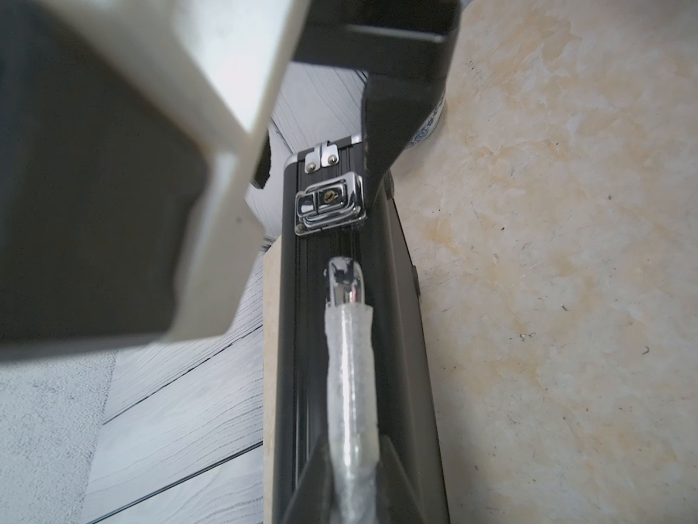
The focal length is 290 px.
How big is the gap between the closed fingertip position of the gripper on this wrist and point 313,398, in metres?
0.029

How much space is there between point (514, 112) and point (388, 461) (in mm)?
335

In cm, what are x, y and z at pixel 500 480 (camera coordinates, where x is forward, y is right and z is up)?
(22.5, 11.9, -16.1)

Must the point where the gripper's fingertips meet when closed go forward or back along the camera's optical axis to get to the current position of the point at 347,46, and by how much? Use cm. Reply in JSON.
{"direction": "back", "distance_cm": 1.9}

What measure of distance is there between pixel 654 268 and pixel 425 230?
0.624ft

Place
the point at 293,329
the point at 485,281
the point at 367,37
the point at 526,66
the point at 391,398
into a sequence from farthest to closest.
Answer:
the point at 526,66
the point at 485,281
the point at 293,329
the point at 391,398
the point at 367,37

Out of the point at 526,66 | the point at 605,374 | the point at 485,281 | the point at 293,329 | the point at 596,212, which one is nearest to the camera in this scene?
the point at 293,329

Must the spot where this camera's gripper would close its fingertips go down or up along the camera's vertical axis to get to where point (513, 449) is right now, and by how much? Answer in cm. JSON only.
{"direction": "down", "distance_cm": 8.2}

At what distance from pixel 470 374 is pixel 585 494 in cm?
10.1

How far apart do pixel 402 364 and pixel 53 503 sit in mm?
559

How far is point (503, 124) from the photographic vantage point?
310 mm

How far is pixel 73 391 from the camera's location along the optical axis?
1.431ft

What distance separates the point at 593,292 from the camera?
0.218 meters

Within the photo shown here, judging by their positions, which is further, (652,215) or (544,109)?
(544,109)

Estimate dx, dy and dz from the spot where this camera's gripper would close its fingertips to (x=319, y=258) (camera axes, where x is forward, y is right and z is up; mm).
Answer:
(54, -13, 57)

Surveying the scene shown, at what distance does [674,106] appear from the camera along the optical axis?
0.706ft

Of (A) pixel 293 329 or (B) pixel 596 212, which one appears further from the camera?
(B) pixel 596 212

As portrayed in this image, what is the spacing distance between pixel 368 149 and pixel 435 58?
0.113 ft

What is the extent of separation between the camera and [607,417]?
19.2 centimetres

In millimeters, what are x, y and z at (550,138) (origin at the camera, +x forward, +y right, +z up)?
(272, 181, 103)

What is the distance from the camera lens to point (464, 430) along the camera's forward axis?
0.834 ft

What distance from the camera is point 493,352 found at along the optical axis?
25.6cm

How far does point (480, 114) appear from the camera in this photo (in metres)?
0.334

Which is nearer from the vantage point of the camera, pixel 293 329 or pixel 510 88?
pixel 293 329

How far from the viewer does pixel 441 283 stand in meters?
0.312

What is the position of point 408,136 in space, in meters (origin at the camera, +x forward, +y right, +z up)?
(0.093, 0.018, 0.036)
